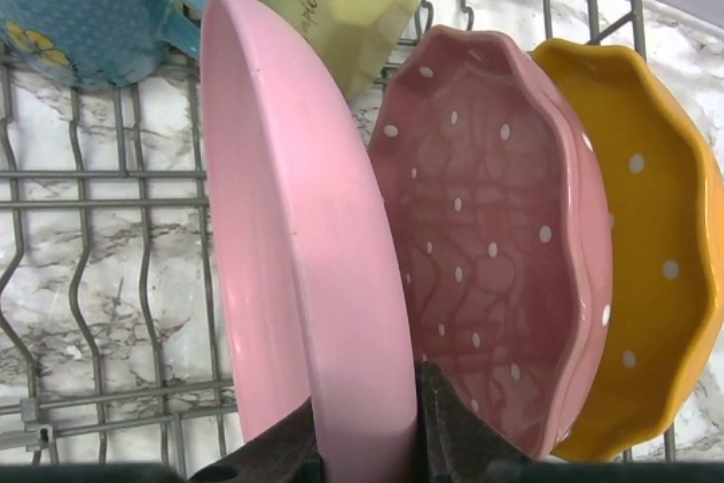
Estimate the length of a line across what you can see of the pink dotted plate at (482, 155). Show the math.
Physical size: about 15.7 cm
Edges: (454, 29), (549, 450)
Size in pixels = sqrt((549 - 454)^2 + (450 - 29)^2) = 432 px
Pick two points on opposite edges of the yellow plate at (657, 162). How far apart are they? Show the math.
Physical size: about 14.6 cm
Edges: (626, 48), (647, 440)
Size in pixels = sqrt((647 - 626)^2 + (440 - 48)^2) = 393 px
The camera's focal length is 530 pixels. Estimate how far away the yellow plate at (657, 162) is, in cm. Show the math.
Depth = focal length * physical size / size in pixels = 530 * 14.6 / 393 = 19.7 cm
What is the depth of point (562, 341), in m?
0.16
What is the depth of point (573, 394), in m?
0.17
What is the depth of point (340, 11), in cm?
22.5
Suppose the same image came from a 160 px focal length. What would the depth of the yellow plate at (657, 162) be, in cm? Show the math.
Depth = focal length * physical size / size in pixels = 160 * 14.6 / 393 = 5.9 cm
